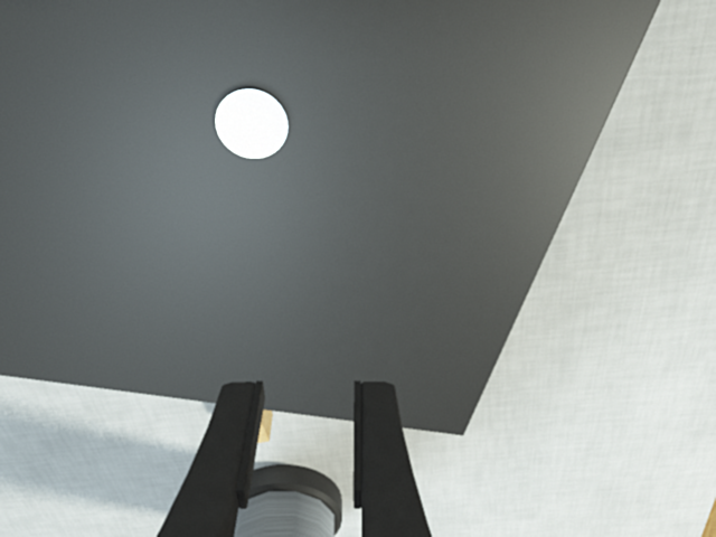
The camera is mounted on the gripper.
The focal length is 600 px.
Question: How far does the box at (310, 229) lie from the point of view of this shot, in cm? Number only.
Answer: 23.3

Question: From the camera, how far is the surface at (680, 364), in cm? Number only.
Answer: 41.1

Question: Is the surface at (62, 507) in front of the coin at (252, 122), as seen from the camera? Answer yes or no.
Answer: no

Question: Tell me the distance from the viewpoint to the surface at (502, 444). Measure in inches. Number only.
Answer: 17.8

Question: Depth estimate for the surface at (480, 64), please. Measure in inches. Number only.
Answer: 7.8

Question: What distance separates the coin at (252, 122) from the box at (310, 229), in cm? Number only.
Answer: 4.7

